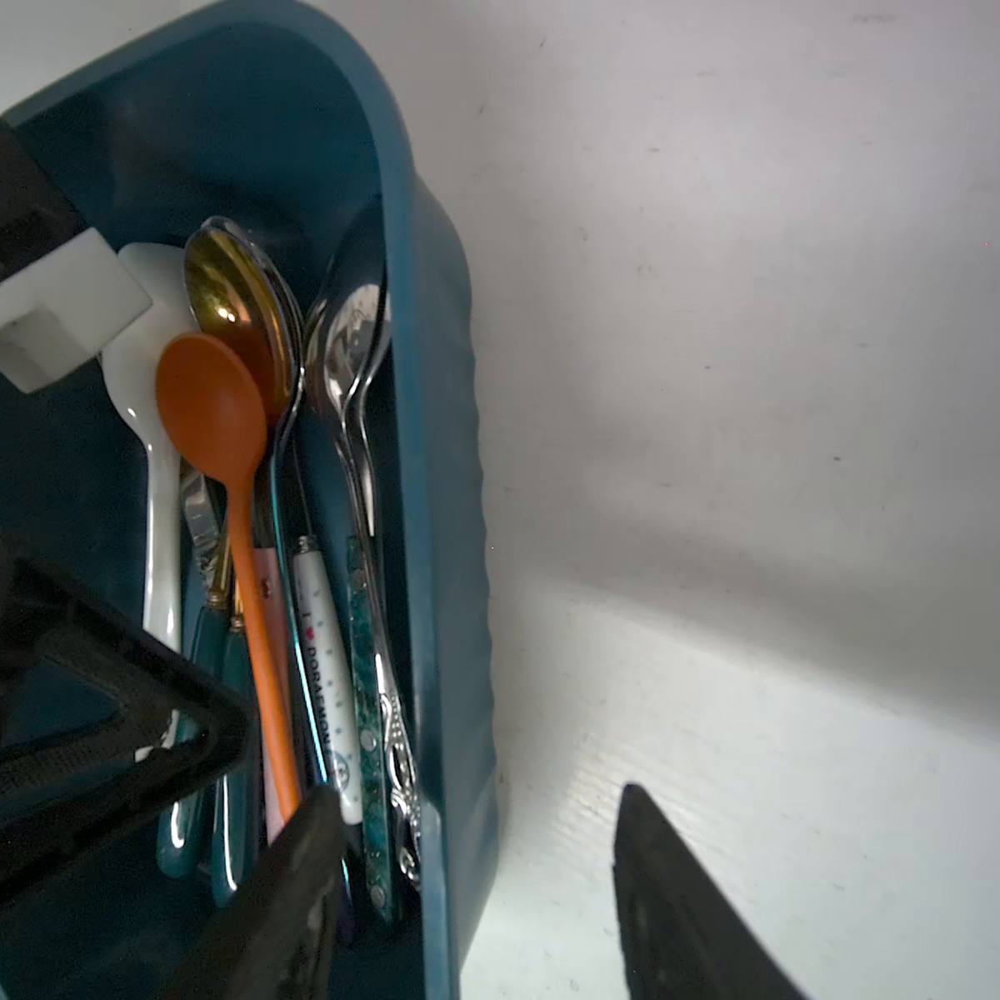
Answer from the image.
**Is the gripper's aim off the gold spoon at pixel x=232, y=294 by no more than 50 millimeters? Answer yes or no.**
no

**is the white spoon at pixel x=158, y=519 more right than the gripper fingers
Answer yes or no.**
no

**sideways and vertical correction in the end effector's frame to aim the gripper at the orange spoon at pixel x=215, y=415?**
left: 80 millimeters; up: 29 millimeters

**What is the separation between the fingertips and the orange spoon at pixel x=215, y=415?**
~140 millimeters

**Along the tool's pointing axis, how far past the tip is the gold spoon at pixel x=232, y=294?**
~119 millimeters

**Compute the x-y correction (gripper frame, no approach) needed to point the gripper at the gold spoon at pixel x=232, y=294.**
left: 72 millimeters; up: 63 millimeters

